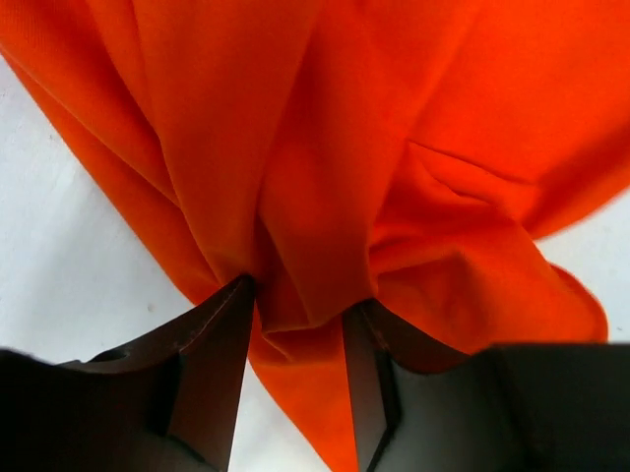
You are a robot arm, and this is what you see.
Compared with the point at <256, 448>, is the point at <121, 36> closer to the camera?
A) No
B) Yes
Answer:
B
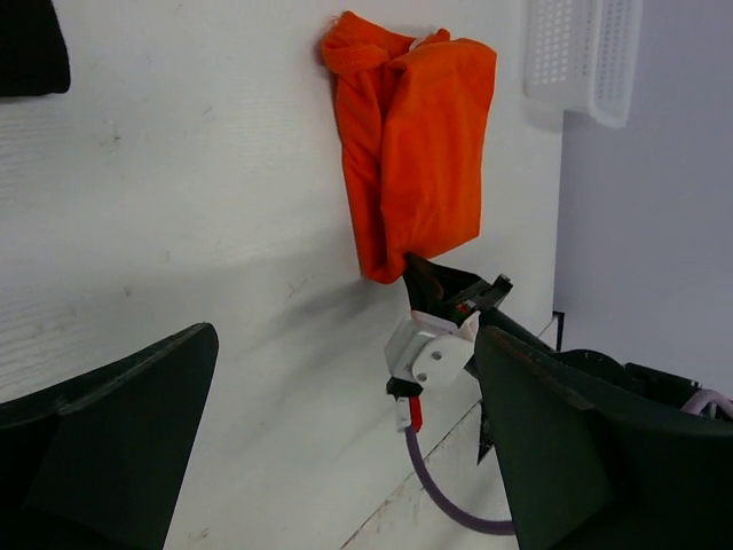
Compared with the point at <655, 50>, is the point at <349, 107> closer to the camera?
A) No
B) Yes
Answer:
B
